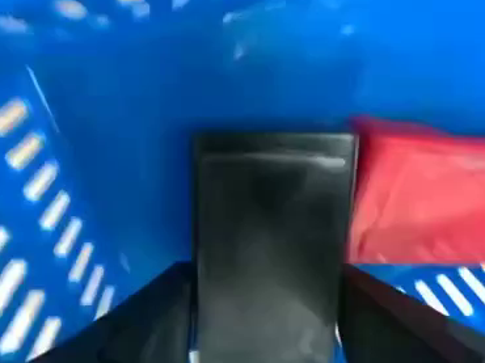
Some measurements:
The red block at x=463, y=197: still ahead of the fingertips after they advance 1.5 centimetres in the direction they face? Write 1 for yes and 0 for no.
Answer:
1
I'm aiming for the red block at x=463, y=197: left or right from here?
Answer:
Right!
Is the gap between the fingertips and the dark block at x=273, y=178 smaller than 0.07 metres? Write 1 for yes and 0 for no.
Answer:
1
